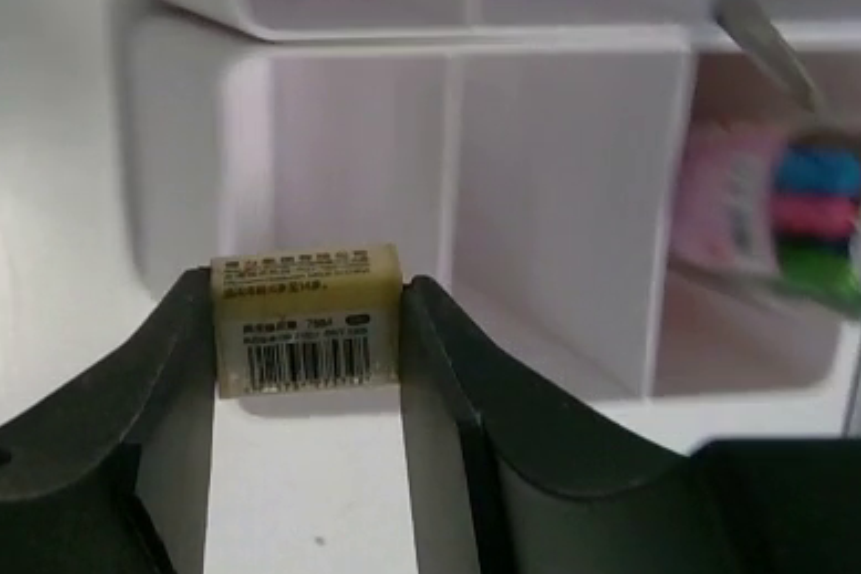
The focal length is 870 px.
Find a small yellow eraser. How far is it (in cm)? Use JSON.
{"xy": [306, 320], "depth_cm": 13.5}
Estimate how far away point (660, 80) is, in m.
0.20
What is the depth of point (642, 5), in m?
0.21
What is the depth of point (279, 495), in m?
0.32
